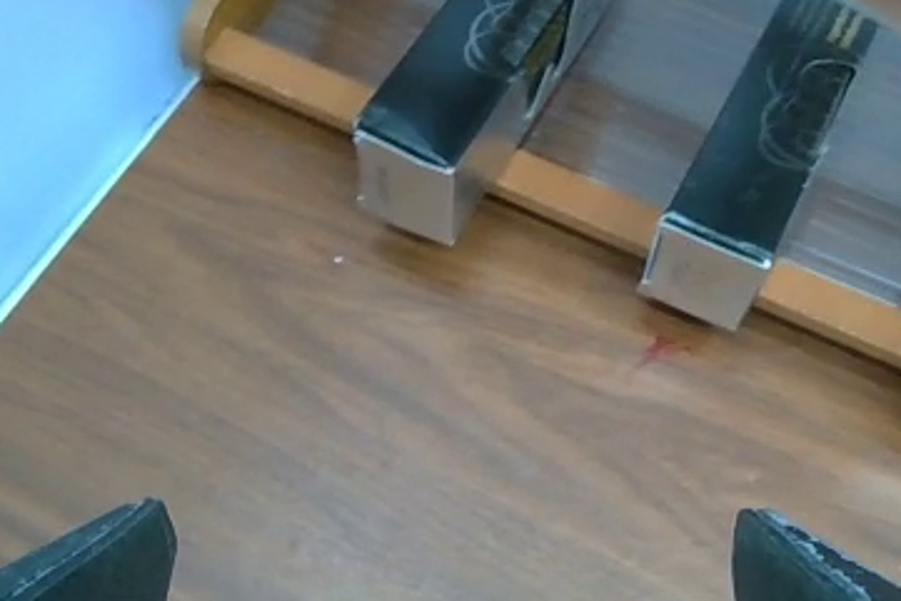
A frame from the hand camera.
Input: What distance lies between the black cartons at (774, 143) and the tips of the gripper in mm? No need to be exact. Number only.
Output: 256
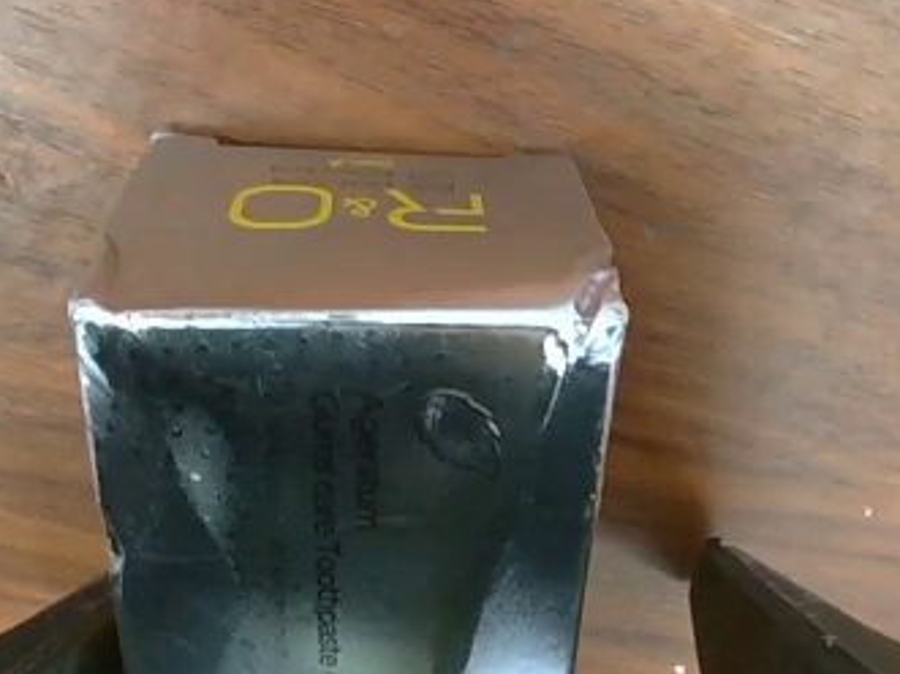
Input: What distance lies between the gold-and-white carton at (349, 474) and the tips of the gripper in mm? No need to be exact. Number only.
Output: 61
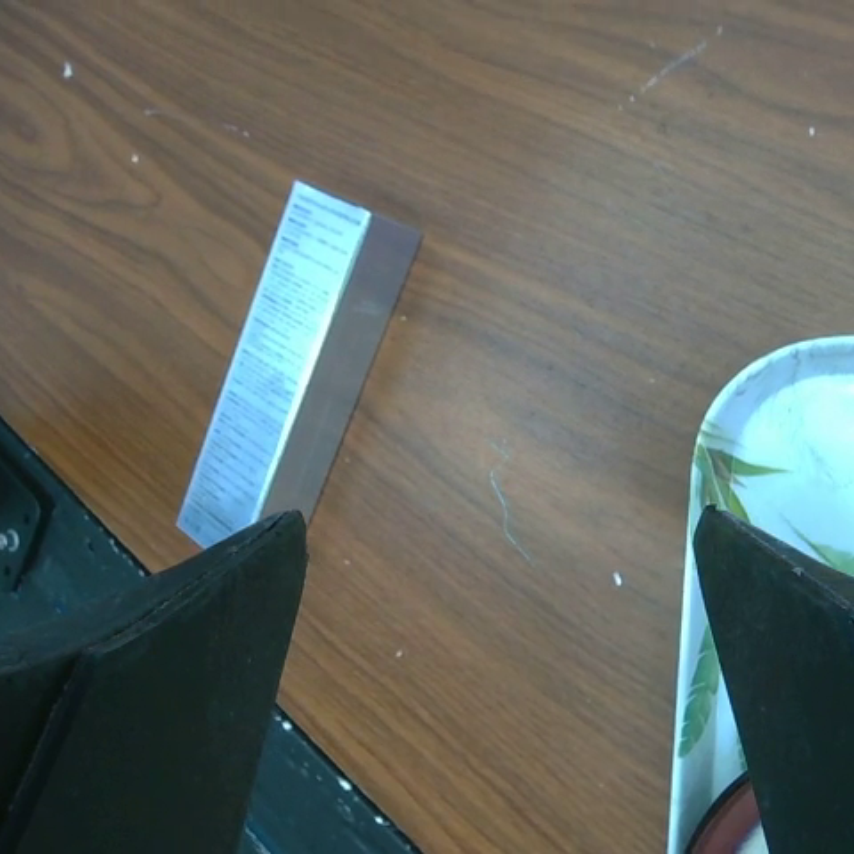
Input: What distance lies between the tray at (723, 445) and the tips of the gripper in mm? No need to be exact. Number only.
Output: 122
